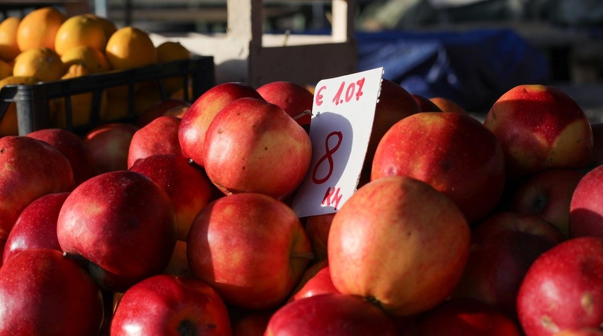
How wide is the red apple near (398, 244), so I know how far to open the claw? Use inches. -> Close to 3.2 inches.
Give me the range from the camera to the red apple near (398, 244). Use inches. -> Close to 22.1 inches.
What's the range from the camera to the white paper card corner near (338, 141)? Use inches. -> The white paper card corner near (338, 141) sits about 27.0 inches away.
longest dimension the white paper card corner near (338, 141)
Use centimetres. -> 10.4 centimetres, roughly.
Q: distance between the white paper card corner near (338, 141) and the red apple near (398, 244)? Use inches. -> Close to 5.6 inches.
